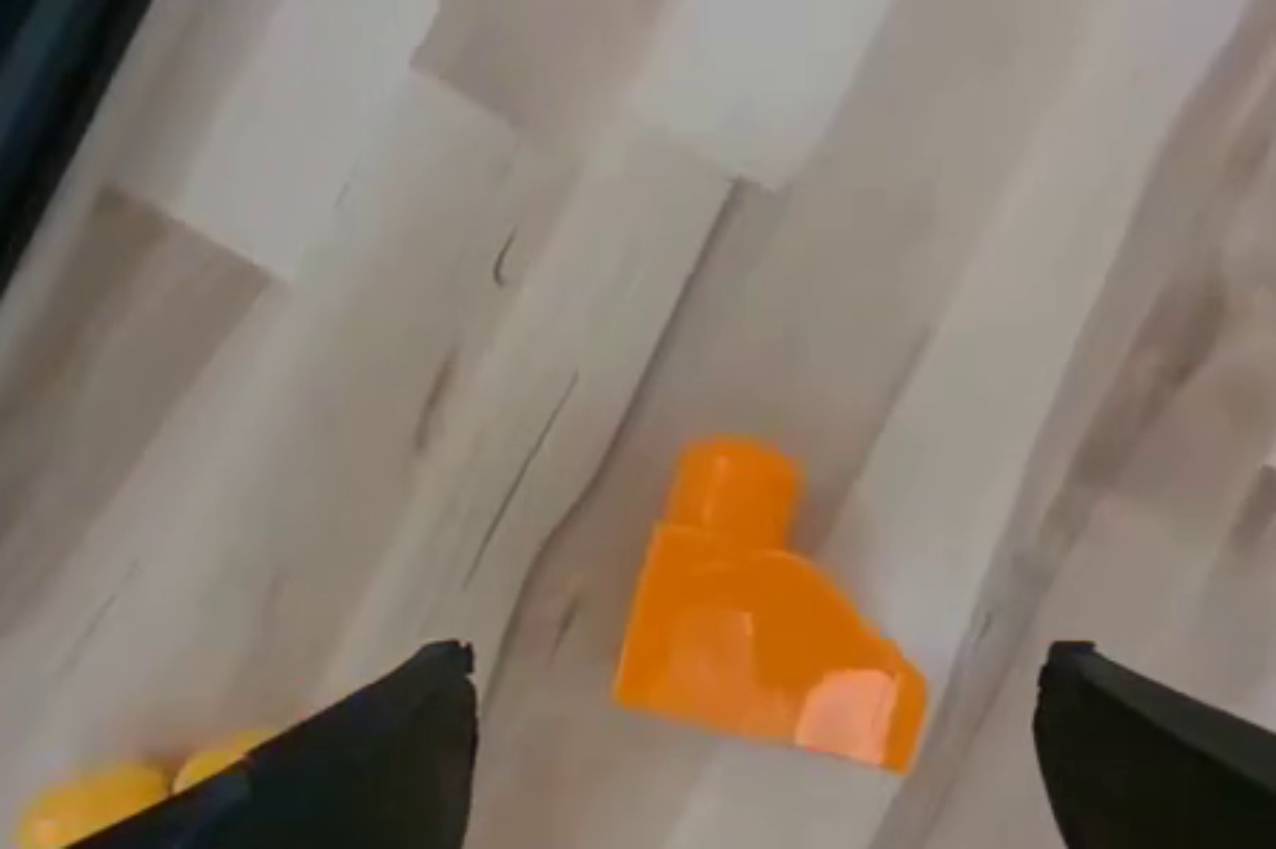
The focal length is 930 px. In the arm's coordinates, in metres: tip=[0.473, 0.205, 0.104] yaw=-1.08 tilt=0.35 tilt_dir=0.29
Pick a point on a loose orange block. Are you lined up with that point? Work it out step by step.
Loose orange block: at (761, 633)
Spot straight below the gripper: (704, 617)
Gap right in the image ≈ 0.011 m
Gap up in the image ≈ -0.003 m
Image right, in the arm's axes = (cos(yaw), sin(yaw)) = (cos(-1.08), sin(-1.08)) = (0.471, -0.882)
Image up, in the arm's axes = (-sin(yaw), cos(yaw)) = (0.882, 0.471)
Move = gap right * image right + gap up * image up = 0.011 * (0.471, -0.882) + (-0.003) * (0.882, 0.471) = (0.003, -0.011) m
Goal = tip + move = (0.473, 0.205) + (0.003, -0.011) = (0.476, 0.194) m
Length of the move = sqrt(0.003^2 + (-0.011)^2) = 0.011 m
Lined up (within 0.02 m)? 0.011 < 0.02, so yes
